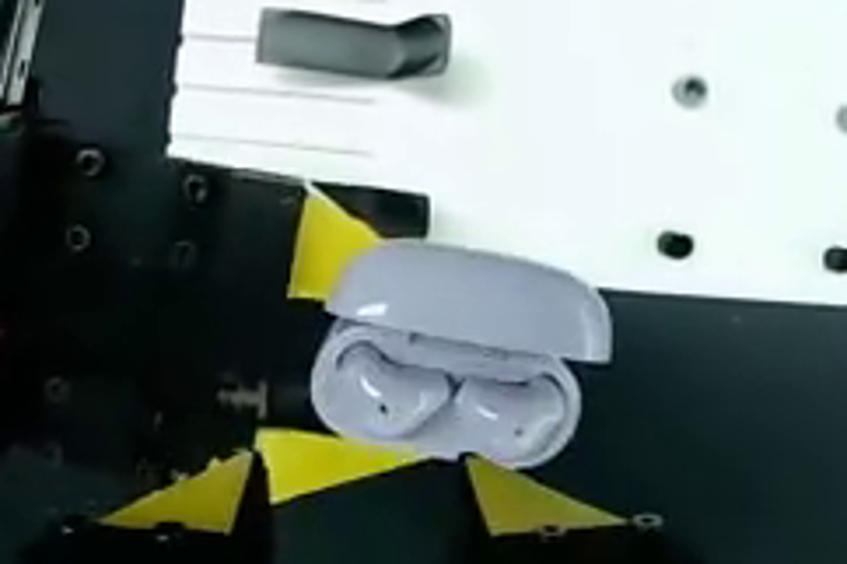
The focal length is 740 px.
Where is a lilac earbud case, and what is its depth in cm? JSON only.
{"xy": [453, 348], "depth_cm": 12.8}
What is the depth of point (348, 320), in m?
0.13
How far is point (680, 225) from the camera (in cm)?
27.3
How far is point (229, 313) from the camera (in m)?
0.13
